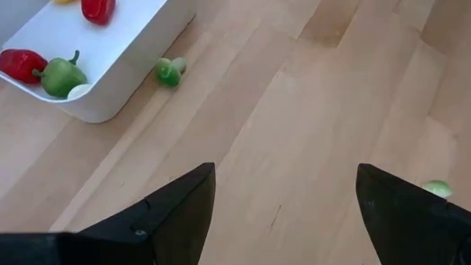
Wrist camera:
From the fingertips, how far forward (along the gripper axis) is the white bin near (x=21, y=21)? Reply in plain English. Answer: I'd say 7.9 inches.
To get the tool pointing straight at the white bin, which way do I go and by how much? Reply in plain English. Answer: Move the gripper 9.6 inches to the left and 2.1 inches up.
